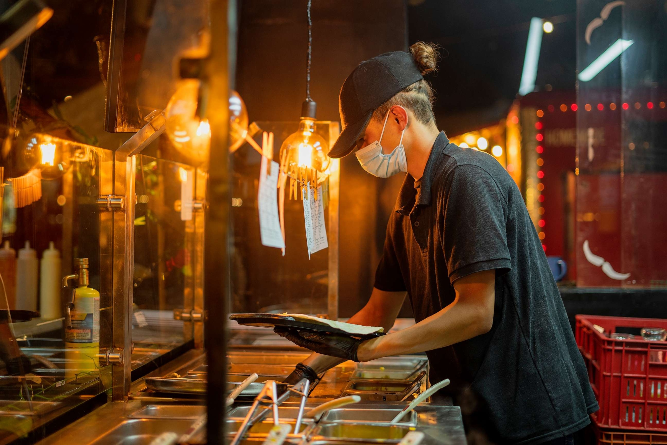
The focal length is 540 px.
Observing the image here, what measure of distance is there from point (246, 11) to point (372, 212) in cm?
142

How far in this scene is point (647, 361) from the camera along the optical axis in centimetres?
225

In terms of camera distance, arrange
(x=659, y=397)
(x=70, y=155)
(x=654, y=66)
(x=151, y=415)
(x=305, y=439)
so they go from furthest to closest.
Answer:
(x=654, y=66), (x=659, y=397), (x=70, y=155), (x=151, y=415), (x=305, y=439)

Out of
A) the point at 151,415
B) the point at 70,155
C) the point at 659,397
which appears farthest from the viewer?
the point at 659,397

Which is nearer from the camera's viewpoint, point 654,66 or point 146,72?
point 146,72

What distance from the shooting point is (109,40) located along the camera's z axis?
178 centimetres

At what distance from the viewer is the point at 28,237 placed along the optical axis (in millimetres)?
1947

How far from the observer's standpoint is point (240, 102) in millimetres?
1783

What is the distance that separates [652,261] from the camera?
338 cm

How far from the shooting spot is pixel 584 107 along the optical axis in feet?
11.5

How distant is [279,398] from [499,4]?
14.4 feet

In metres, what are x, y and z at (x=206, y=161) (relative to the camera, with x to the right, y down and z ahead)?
(-0.61, -0.29, 2.57)

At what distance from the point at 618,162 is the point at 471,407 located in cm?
250

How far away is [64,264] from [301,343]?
3.69ft

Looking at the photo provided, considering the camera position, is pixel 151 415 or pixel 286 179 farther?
pixel 286 179

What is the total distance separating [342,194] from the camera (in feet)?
10.6

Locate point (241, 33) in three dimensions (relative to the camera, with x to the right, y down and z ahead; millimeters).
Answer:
(-549, -1127, 3203)

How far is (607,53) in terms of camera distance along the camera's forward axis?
11.4 feet

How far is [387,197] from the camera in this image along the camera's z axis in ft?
10.7

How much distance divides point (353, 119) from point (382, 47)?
4.60 feet

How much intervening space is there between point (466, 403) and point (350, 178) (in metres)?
1.76

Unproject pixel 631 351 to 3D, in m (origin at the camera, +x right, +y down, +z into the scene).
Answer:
(1.28, 0.55, 2.30)

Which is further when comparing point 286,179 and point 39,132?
point 286,179
